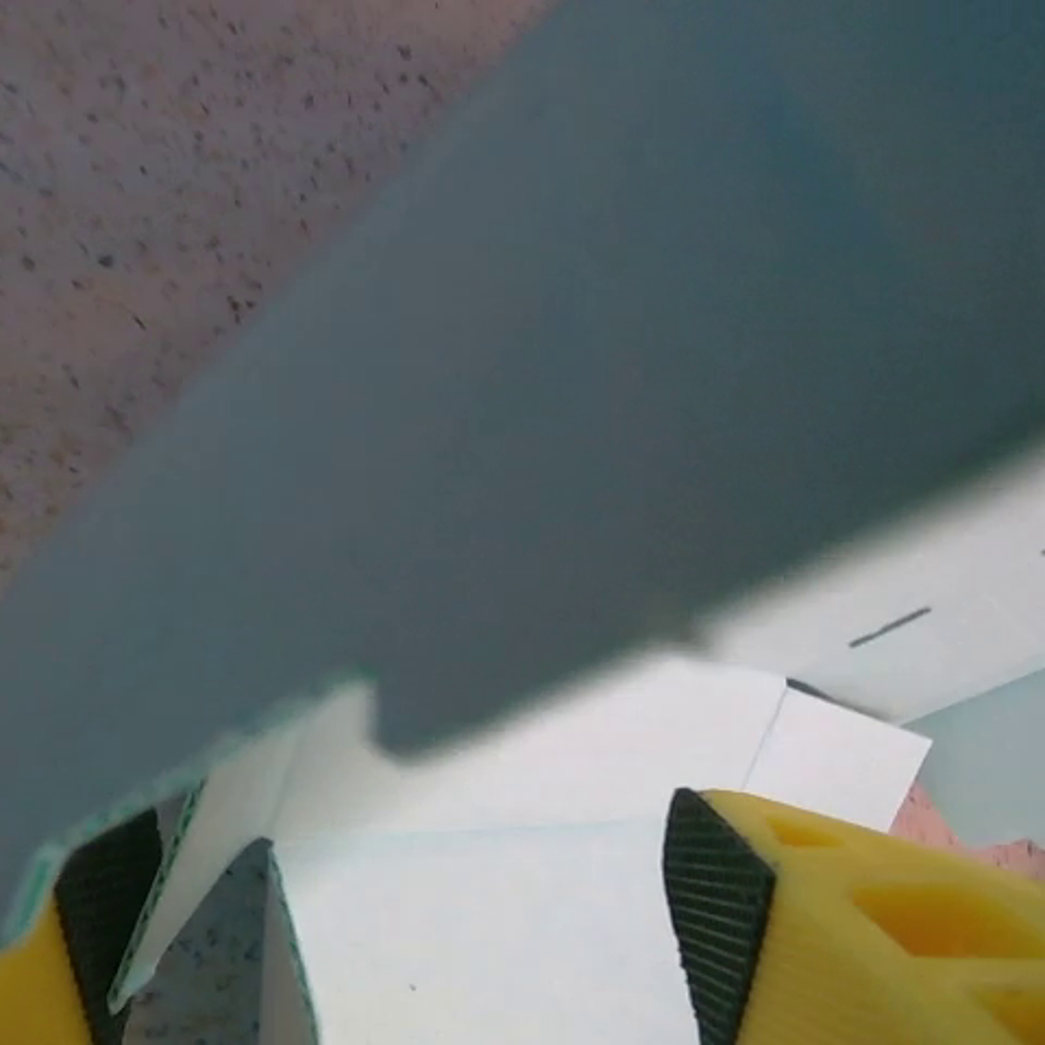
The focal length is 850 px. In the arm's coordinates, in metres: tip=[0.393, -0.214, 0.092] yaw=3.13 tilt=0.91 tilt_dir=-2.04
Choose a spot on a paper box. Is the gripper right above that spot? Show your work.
Paper box: at (466, 893)
Where the gripper would land: (209, 815)
Error right in the image ≈ 0.047 m
Error up in the image ≈ -0.014 m
Image right, in the arm's axes = (cos(yaw), sin(yaw)) = (cos(3.13), sin(3.13)) = (-1.000, 0.012)
Image up, in the arm's axes = (-sin(yaw), cos(yaw)) = (-0.012, -1.000)
Move = error right × image right + error up × image up = 0.047 × (-1.000, 0.012) + (-0.014) × (-0.012, -1.000) = (-0.047, 0.015) m
Goal = tip + move = (0.393, -0.214) + (-0.047, 0.015) = (0.346, -0.199) m
Distance to move = √((-0.047)² + 0.015²) = 0.049 m
Lined up (within 0.02 m)? 0.049 ≥ 0.02, so no
